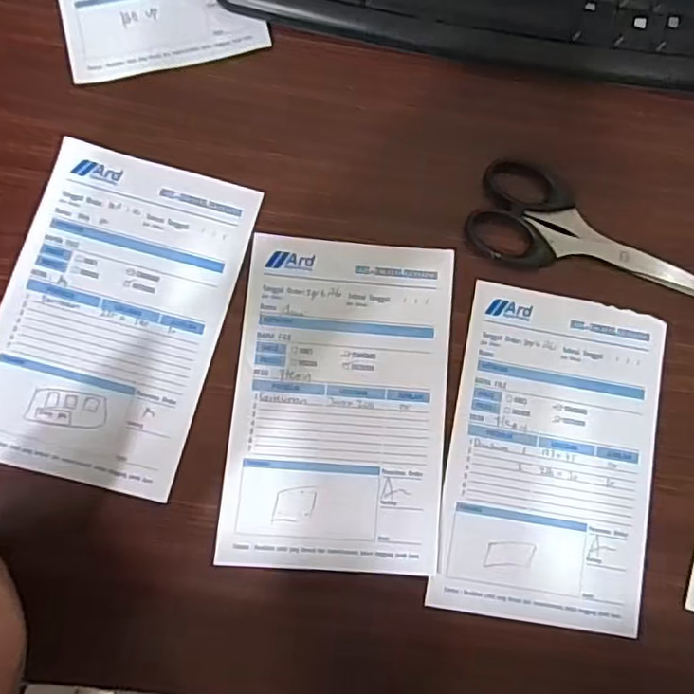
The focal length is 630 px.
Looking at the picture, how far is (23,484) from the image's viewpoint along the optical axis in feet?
1.022

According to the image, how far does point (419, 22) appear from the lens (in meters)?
0.330

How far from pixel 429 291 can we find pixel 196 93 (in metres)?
0.164

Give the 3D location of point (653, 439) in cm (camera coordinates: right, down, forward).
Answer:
(15.9, 4.7, 31.0)

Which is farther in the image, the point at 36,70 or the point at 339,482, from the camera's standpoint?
the point at 36,70

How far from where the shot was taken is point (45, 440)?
316 millimetres

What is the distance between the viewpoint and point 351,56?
33.5 centimetres

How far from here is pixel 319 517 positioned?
0.309m

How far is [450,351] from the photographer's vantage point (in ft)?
1.044

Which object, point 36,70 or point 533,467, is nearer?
point 533,467

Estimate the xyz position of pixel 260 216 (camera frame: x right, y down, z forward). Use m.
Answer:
(-0.044, -0.069, 0.333)

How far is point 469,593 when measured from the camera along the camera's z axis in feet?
0.988

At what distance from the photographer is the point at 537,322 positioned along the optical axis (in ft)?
1.052

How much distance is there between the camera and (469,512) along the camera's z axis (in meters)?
0.307

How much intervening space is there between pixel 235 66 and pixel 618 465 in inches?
11.56

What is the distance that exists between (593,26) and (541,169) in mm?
83

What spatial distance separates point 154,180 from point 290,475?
168 millimetres

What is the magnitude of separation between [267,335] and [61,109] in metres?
0.162

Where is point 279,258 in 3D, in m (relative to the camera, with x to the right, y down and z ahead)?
(-0.033, -0.047, 0.326)

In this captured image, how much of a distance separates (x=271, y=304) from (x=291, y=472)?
85 millimetres
